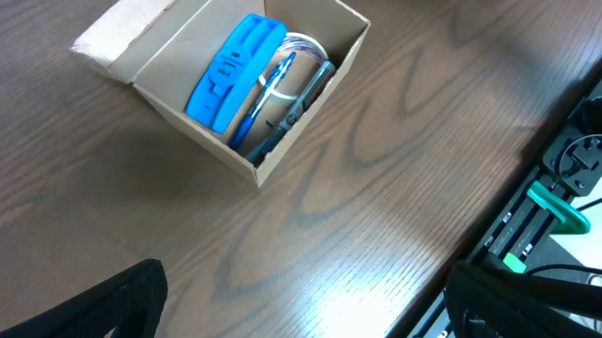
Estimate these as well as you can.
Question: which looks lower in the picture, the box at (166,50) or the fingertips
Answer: the fingertips

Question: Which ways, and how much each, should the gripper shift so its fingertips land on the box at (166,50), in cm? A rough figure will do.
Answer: left 12 cm; up 5 cm; forward 22 cm

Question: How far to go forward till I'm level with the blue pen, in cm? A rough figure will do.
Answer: 31 cm

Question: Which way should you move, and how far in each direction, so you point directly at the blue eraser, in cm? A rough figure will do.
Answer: left 7 cm; up 3 cm

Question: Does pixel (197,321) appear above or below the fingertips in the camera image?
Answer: below

